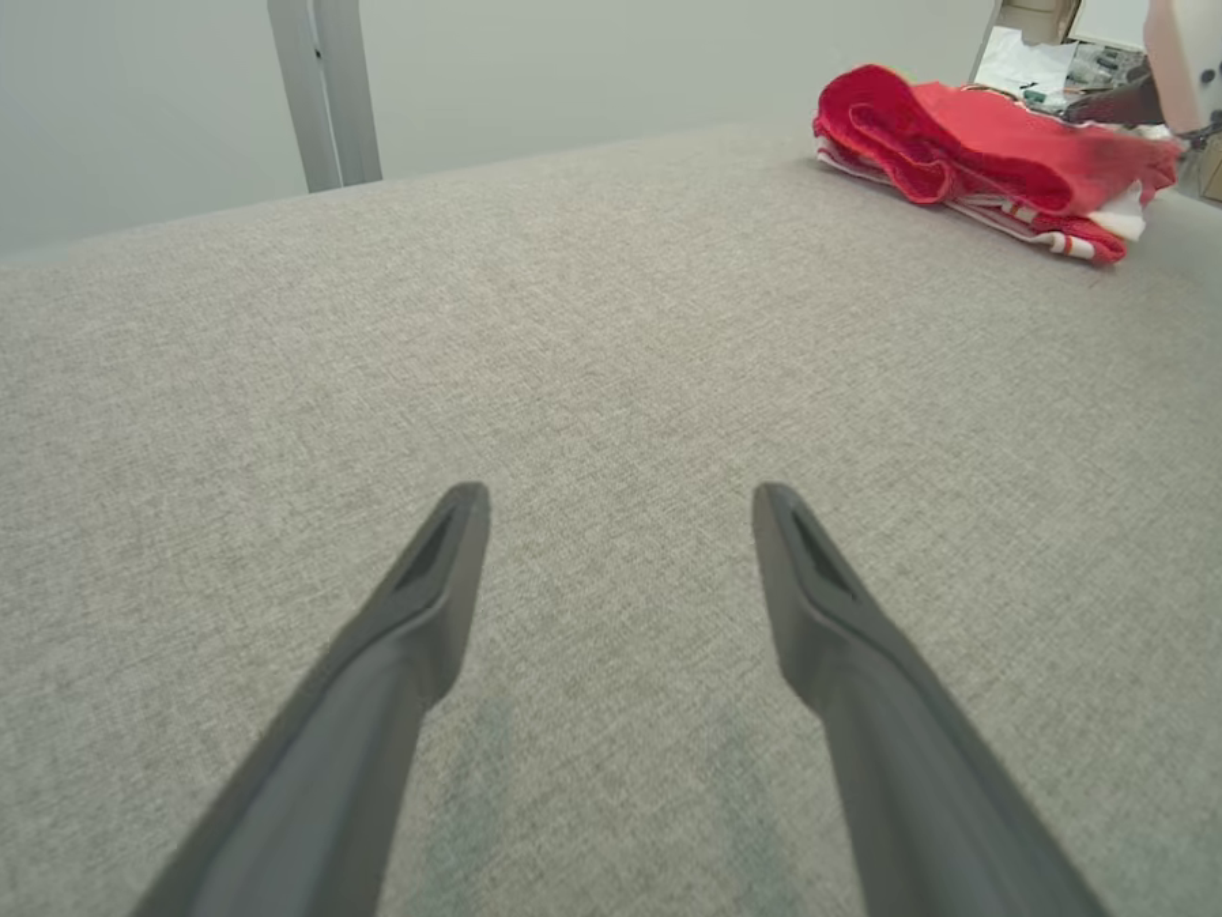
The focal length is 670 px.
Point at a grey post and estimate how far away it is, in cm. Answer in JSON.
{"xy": [327, 87], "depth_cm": 58.4}
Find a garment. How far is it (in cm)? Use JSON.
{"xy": [973, 158], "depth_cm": 32.1}
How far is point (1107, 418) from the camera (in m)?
0.224
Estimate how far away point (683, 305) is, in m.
0.247
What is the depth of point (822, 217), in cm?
32.6
